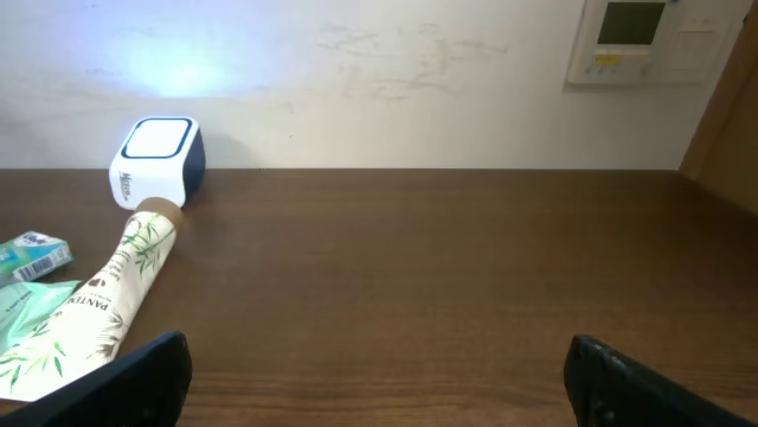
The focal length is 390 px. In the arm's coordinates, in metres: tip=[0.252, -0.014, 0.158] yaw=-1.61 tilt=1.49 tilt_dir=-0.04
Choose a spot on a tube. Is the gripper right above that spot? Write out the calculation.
Tube: pixel (72, 343)
Spot straight below the gripper: below the picture
Gap right in the picture ≈ -0.215 m
Gap up in the picture ≈ 0.125 m
Picture right, in the arm's axes = (cos(yaw), sin(yaw)) = (cos(-1.61), sin(-1.61)) = (-0.039, -0.999)
Picture up, in the arm's axes = (-sin(yaw), cos(yaw)) = (0.999, -0.039)
Move = gap right × picture right + gap up × picture up = -0.215 × (-0.039, -0.999) + 0.125 × (0.999, -0.039) = (0.133, 0.210) m
Goal = tip + move = (0.252, -0.014) + (0.133, 0.210) = (0.385, 0.196) m
Length of the move = √(0.133² + 0.210²) = 0.249 m
Lined up (within 0.02 m)? 0.249 ≥ 0.02, so no
